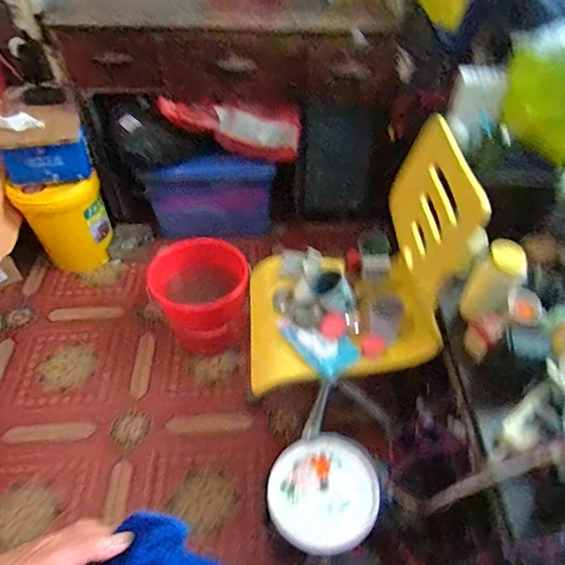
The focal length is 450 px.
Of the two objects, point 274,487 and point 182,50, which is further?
point 182,50

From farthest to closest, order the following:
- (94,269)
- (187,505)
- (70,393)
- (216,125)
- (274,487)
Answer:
(94,269) → (216,125) → (70,393) → (187,505) → (274,487)

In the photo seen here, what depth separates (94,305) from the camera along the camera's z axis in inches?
78.43

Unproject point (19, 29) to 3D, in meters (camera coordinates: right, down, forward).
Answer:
(-1.031, -0.991, 1.992)

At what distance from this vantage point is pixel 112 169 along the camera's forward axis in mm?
2085

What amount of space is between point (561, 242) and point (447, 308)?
407 millimetres

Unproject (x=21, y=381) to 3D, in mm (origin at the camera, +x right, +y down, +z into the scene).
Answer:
(-966, 375, 1745)

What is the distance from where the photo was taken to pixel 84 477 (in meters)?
1.442

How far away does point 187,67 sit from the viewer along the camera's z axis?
1794 mm

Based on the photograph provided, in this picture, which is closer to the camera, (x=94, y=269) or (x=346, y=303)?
(x=346, y=303)

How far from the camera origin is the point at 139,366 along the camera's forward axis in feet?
5.661

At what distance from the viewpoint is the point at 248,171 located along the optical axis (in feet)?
7.057

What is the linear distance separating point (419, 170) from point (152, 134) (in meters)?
1.317

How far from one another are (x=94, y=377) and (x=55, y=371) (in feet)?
0.575

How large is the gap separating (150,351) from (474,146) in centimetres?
133.4

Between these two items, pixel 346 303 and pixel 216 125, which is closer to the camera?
pixel 346 303

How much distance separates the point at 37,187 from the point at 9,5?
2.360 ft

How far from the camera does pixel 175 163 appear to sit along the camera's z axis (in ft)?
6.905

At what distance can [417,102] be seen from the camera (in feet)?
5.692

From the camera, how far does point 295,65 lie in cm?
182.0

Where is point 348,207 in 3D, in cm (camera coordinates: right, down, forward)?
(31.3, -34.5, 214.8)

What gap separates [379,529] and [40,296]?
67.36 inches

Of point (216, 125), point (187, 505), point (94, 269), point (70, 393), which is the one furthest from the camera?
point (94, 269)
